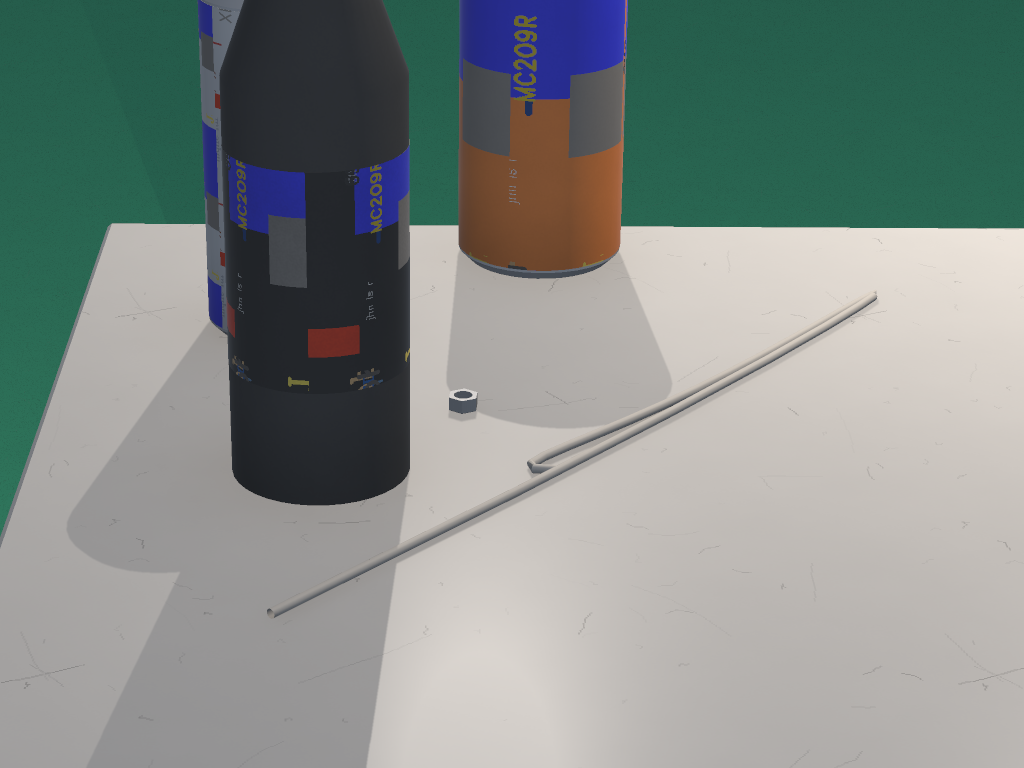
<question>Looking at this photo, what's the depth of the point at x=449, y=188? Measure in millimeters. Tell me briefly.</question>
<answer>It's about 3515 mm away.</answer>
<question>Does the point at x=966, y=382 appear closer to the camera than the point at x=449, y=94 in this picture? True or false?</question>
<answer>true</answer>
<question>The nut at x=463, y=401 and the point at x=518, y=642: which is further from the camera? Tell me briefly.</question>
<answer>The nut at x=463, y=401, I'd say.</answer>
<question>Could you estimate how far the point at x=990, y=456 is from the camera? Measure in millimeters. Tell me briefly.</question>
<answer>About 901 mm.</answer>
